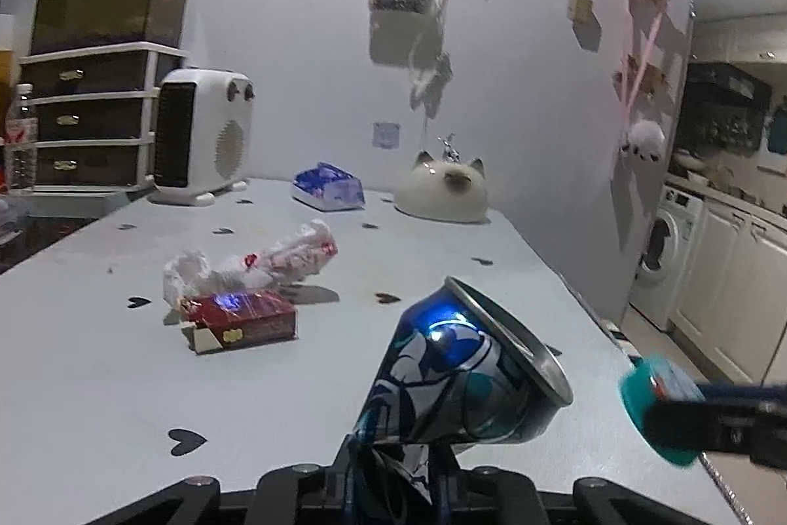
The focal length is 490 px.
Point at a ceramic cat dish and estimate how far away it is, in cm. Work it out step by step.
Position in the image: (445, 189)
Edges: (401, 182), (488, 196)
Size in pixels = √((488 - 401)² + (196 - 182)²) = 88 px
Physical size ≈ 16.0 cm
Distance = focal length × physical size / size in pixels = 490 × 16.0 / 88 = 89.1 cm
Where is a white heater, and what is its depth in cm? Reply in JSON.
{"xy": [202, 138], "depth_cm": 70.6}
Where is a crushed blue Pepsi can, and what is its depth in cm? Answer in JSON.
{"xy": [457, 379], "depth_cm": 11.4}
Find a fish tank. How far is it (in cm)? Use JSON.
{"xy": [107, 9], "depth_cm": 65.4}
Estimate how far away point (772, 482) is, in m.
1.42
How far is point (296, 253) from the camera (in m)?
0.45
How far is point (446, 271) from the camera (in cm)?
61.2
